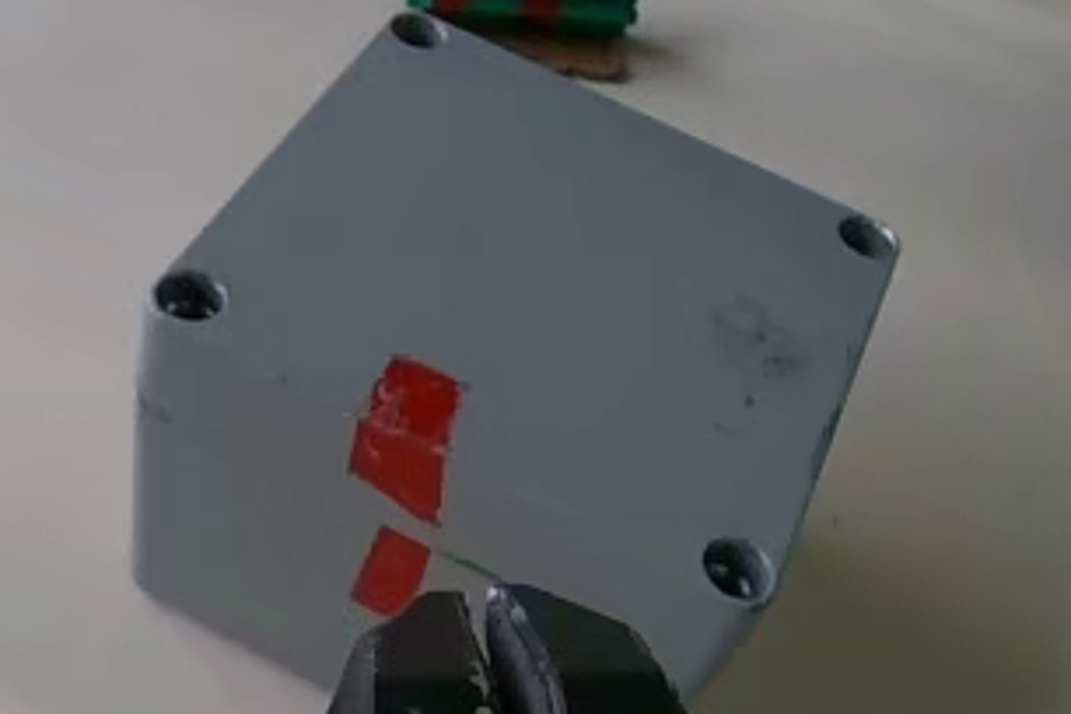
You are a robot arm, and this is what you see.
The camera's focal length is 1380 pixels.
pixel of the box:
(379, 519)
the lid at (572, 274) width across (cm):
8
